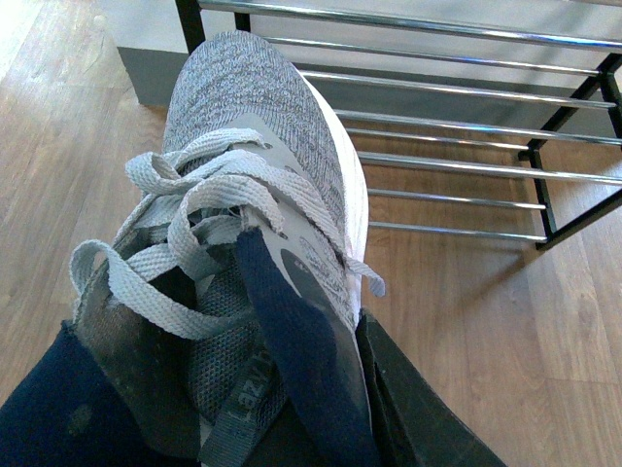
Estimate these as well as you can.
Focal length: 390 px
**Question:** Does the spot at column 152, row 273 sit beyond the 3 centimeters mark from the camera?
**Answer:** Yep.

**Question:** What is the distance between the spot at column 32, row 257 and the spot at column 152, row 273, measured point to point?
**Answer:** 62.7 centimeters.

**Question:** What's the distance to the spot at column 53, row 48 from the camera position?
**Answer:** 73.1 centimeters.

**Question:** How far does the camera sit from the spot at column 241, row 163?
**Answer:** 8.5 centimeters.

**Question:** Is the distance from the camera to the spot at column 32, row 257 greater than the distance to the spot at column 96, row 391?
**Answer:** Yep.

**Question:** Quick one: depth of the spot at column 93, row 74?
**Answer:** 71.0 centimeters.

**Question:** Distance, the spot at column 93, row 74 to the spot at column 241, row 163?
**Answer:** 78.8 centimeters.

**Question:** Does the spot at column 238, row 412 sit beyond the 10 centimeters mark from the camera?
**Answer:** Nope.

